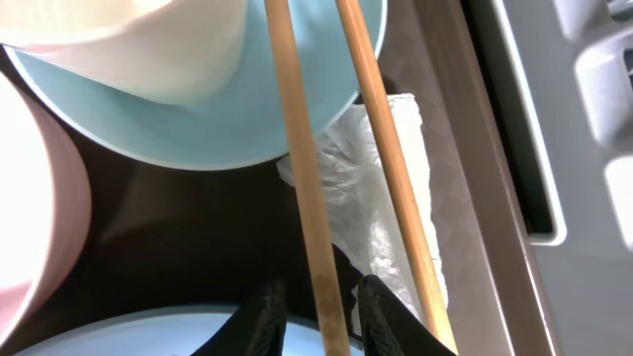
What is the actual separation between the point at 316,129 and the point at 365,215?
1.47 inches

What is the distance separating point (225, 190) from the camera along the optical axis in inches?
5.50

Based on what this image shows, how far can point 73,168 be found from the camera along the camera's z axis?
111 mm

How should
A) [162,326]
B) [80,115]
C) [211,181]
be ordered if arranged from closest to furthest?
[80,115]
[162,326]
[211,181]

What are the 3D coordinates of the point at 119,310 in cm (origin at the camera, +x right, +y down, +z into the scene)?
(-8.3, 5.4, 13.1)

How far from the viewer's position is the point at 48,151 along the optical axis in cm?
9.1

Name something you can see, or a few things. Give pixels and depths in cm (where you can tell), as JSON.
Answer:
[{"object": "brown tray", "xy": [465, 178], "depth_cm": 16.2}, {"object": "crumpled clear scrap", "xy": [371, 209]}, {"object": "cup", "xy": [130, 35], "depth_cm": 5.8}, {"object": "light-blue dish", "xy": [199, 130], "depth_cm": 13.4}]

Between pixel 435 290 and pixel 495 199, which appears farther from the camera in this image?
pixel 495 199

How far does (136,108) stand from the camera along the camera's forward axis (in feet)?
0.41

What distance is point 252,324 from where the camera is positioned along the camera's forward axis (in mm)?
65

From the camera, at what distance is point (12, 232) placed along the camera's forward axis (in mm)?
125

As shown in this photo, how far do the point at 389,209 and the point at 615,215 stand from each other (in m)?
0.08

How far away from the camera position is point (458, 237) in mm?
161

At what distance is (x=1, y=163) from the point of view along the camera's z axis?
126 millimetres

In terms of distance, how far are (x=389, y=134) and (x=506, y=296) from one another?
0.12 metres

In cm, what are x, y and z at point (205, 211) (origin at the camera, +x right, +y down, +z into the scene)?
(-4.9, 1.4, 13.8)

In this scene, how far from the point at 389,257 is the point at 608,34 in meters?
0.10
